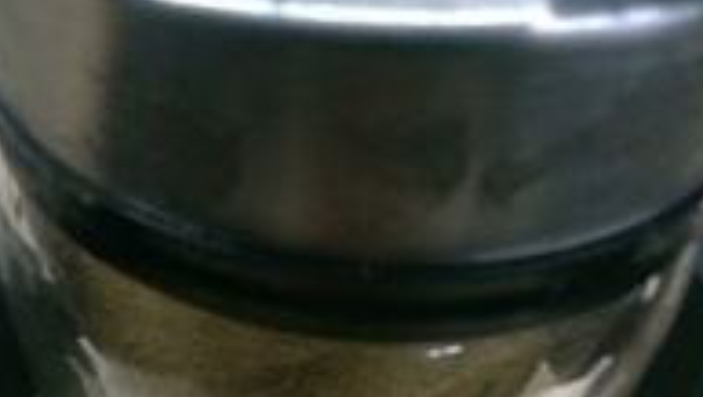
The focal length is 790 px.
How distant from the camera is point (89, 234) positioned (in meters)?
0.06

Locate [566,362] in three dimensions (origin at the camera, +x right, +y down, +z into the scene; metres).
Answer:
(0.017, 0.013, 0.068)

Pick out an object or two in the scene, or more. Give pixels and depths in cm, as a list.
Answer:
- steel-lidded jar (340, 154): 5.0 cm

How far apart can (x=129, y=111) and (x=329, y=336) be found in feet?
0.07

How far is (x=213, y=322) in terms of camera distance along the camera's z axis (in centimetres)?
6.0

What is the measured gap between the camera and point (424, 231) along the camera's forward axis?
0.05m

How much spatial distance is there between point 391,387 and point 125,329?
0.85 inches

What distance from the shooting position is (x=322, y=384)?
2.47 inches

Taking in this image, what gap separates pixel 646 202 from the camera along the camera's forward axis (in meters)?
0.06

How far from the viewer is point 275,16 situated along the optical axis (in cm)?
4.4

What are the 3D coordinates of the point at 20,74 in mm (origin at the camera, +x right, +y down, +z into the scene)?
(-24, -9, 53)

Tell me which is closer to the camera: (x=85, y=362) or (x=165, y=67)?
(x=165, y=67)

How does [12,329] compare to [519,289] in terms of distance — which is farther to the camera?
[12,329]

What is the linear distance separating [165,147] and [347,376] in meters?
0.02

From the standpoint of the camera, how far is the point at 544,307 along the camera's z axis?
0.203 feet

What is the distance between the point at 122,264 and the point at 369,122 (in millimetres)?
23

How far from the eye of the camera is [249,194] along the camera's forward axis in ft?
0.17

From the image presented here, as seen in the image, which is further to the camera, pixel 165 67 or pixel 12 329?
pixel 12 329
